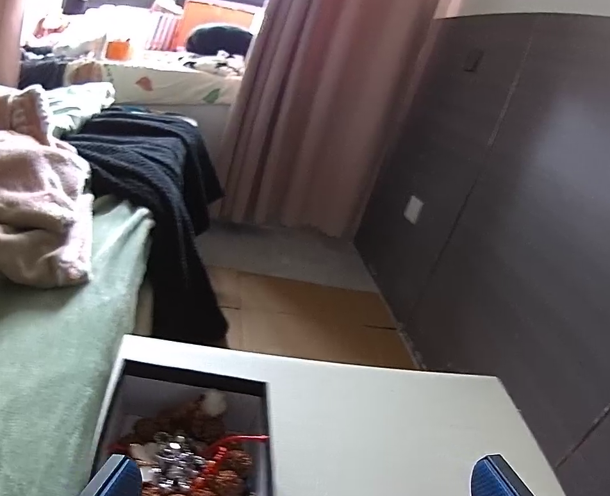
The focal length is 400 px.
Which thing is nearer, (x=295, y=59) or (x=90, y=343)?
(x=90, y=343)

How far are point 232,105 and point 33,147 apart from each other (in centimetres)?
109.1

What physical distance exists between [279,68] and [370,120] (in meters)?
0.422

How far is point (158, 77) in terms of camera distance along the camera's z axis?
4.840 ft

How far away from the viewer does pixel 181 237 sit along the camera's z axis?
2.443 ft

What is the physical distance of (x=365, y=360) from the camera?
1125 mm

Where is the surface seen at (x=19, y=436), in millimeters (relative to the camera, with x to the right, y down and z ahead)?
(-212, 123, 207)

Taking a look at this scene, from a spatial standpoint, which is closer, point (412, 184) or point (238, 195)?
point (412, 184)

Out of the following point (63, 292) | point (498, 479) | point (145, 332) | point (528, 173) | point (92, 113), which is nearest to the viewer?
point (498, 479)

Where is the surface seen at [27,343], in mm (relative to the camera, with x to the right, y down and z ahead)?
(-257, 72, 292)

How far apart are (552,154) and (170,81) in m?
1.406

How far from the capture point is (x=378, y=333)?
127.6 cm

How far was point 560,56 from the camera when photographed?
2.649ft

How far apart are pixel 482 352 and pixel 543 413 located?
0.864ft

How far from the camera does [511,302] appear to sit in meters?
0.861

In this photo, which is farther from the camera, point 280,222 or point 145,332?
point 280,222

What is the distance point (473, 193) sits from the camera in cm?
110.3

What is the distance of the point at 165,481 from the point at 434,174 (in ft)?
4.337

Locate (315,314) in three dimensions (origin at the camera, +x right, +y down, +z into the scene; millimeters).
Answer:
(35, 218, 1274)

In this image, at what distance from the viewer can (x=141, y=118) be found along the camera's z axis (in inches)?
43.78

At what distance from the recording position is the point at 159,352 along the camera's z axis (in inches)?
13.07

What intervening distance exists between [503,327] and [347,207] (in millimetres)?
986

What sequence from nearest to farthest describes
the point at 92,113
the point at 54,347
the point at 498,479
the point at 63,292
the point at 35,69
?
1. the point at 498,479
2. the point at 54,347
3. the point at 63,292
4. the point at 92,113
5. the point at 35,69
